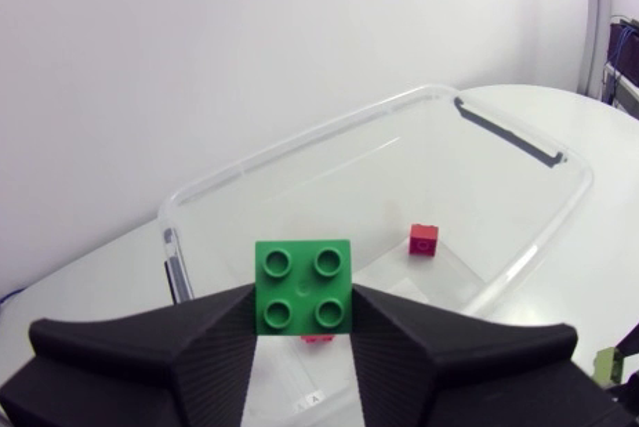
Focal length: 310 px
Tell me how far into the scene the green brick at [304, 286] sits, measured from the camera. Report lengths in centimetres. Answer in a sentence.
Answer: The camera is separated from the green brick at [304, 286] by 10.0 centimetres.
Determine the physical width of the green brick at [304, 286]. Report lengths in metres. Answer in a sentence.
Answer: A gripper closing on the green brick at [304, 286] needs an opening of about 0.031 metres.
